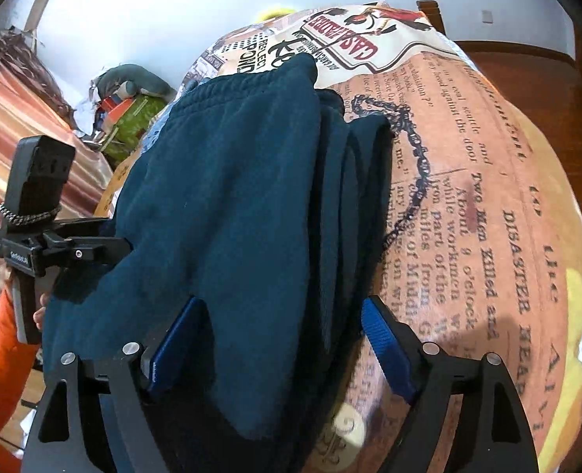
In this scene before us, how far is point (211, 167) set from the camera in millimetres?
133

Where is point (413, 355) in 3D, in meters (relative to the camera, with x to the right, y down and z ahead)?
(0.041, 0.039, 0.066)

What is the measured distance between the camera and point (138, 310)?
10.4cm

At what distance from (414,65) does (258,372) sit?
277mm

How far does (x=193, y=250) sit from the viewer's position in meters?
0.12

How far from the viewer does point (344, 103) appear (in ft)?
0.69

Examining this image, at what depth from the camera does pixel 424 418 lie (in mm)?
41

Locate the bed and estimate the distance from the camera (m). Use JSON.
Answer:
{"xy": [483, 182], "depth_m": 0.113}

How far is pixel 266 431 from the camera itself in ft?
0.25

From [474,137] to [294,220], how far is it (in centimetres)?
14.5

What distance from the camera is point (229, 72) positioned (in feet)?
1.42

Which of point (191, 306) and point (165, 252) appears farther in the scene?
point (165, 252)

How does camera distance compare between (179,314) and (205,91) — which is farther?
(205,91)

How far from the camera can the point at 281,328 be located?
90 millimetres

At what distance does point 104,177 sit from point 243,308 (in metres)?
1.90

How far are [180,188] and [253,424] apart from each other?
0.14 m

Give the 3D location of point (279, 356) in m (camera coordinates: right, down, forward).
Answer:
(-0.004, 0.047, 0.086)

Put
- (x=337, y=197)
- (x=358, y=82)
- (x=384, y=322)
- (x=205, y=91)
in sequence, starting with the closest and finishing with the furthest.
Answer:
(x=384, y=322) → (x=337, y=197) → (x=205, y=91) → (x=358, y=82)
